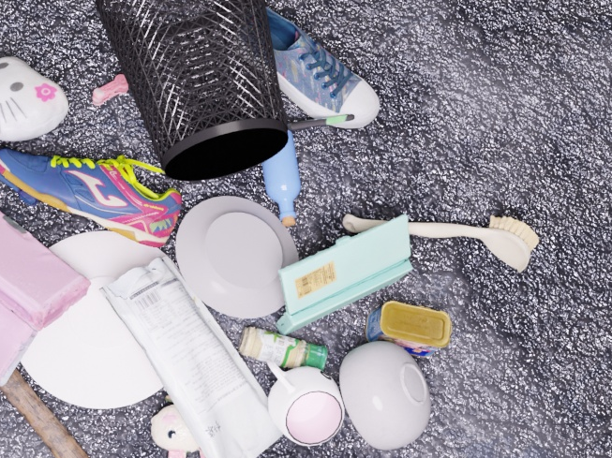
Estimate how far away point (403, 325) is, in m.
1.09
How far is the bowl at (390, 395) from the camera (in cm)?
105.2
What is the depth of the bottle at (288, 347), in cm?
109.0
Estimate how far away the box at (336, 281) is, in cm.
108.8
